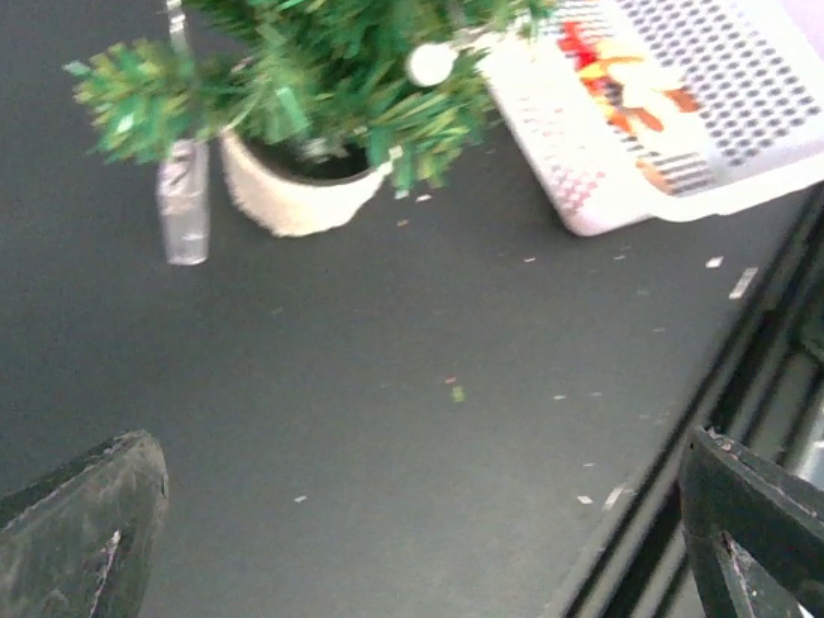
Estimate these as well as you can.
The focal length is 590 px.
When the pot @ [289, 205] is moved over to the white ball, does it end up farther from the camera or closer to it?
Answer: closer
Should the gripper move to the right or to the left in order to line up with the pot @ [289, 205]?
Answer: left
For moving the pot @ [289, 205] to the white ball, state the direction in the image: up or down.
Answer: up
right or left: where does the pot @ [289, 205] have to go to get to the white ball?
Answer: right
